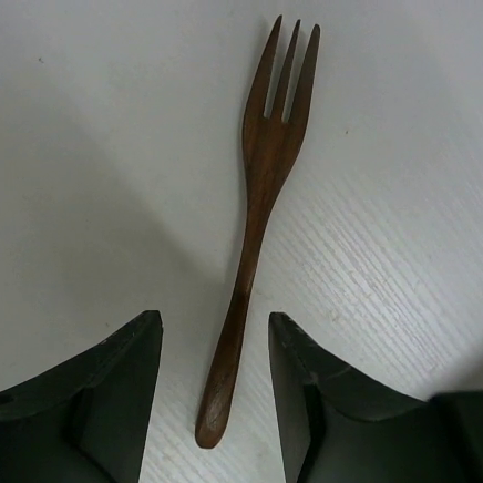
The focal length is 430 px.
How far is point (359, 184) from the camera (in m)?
0.168
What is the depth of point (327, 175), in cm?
16.6
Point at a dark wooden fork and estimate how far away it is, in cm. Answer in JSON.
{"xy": [253, 222], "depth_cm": 16.2}
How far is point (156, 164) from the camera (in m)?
0.161
